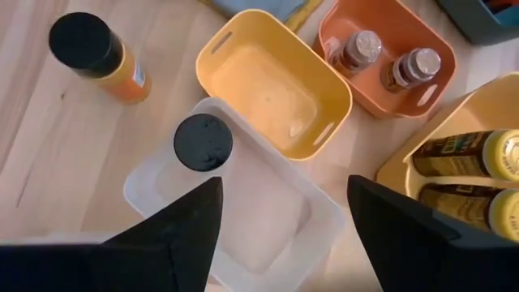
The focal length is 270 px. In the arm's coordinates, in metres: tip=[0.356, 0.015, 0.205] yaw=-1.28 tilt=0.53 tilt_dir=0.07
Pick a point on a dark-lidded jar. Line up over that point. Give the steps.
Dark-lidded jar: at (203, 142)
Going straight down, the gripper lands at: (245, 189)
Offset right in the picture ≈ -0.041 m
Offset up in the picture ≈ 0.036 m
Picture right, in the arm's axes = (cos(yaw), sin(yaw)) = (cos(-1.28), sin(-1.28)) = (0.287, -0.958)
Picture up, in the arm's axes = (-sin(yaw), cos(yaw)) = (0.958, 0.287)
Move = offset right · picture right + offset up · picture up = -0.041 · (0.287, -0.958) + 0.036 · (0.958, 0.287) = (0.023, 0.050) m
Goal = tip + move = (0.356, 0.015) + (0.023, 0.050) = (0.379, 0.065) m
Length of the move = √(0.023² + 0.050²) = 0.055 m
Lined up already (within 0.02 m)? 0.055 ≥ 0.02, so no
